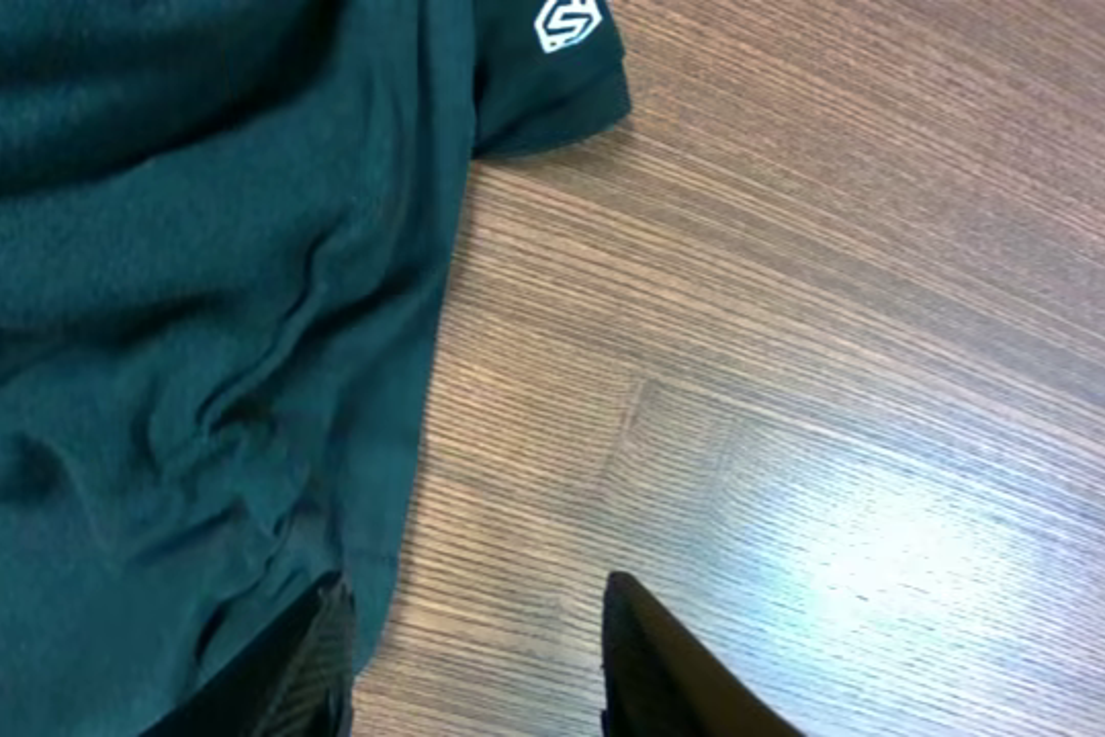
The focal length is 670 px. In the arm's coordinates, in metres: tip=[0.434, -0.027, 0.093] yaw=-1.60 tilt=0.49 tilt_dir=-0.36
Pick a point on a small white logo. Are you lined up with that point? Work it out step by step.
Small white logo: at (571, 29)
Going straight down, the gripper lands at: (422, 484)
Gap right in the picture ≈ 0.037 m
Gap up in the picture ≈ 0.127 m
Picture right, in the arm's axes = (cos(yaw), sin(yaw)) = (cos(-1.60), sin(-1.60)) = (-0.029, -1.000)
Picture up, in the arm's axes = (-sin(yaw), cos(yaw)) = (1.000, -0.029)
Move = gap right × picture right + gap up × picture up = 0.037 × (-0.029, -1.000) + 0.127 × (1.000, -0.029) = (0.126, -0.041) m
New position = tip + move = (0.434, -0.027) + (0.126, -0.041) = (0.560, -0.068) m
Length of the move = √(0.126² + (-0.041)²) = 0.133 m
Lined up (within 0.02 m)? 0.133 ≥ 0.02, so no
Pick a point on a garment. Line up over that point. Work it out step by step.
Garment: at (148, 181)
Going straight down, the gripper lands at: (422, 484)
Gap right in the picture ≈ -0.058 m
Gap up in the picture ≈ 0.069 m
Picture right, in the arm's axes = (cos(yaw), sin(yaw)) = (cos(-1.60), sin(-1.60)) = (-0.029, -1.000)
Picture up, in the arm's axes = (-sin(yaw), cos(yaw)) = (1.000, -0.029)
Move = gap right × picture right + gap up × picture up = -0.058 × (-0.029, -1.000) + 0.069 × (1.000, -0.029) = (0.071, 0.056) m
New position = tip + move = (0.434, -0.027) + (0.071, 0.056) = (0.505, 0.029) m
Length of the move = √(0.071² + 0.056²) = 0.090 m
Lined up before the move (within 0.02 m)? 0.090 ≥ 0.02, so no
